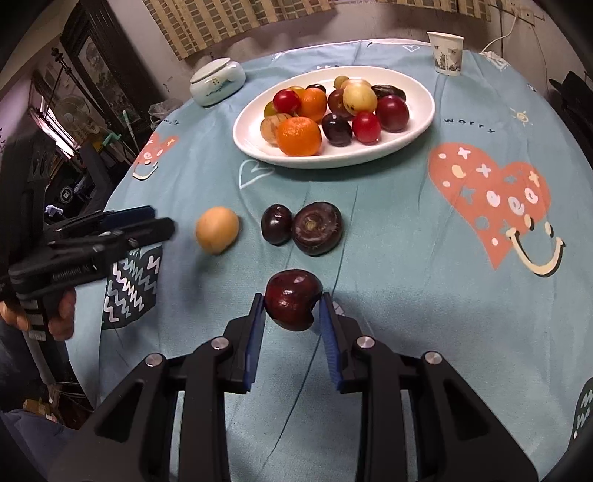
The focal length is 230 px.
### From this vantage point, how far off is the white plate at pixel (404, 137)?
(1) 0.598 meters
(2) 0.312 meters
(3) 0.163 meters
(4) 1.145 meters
3

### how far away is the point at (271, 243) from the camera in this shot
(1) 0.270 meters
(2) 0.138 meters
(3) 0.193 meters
3

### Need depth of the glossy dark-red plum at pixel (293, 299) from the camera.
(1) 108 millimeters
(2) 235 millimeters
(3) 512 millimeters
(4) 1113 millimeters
1

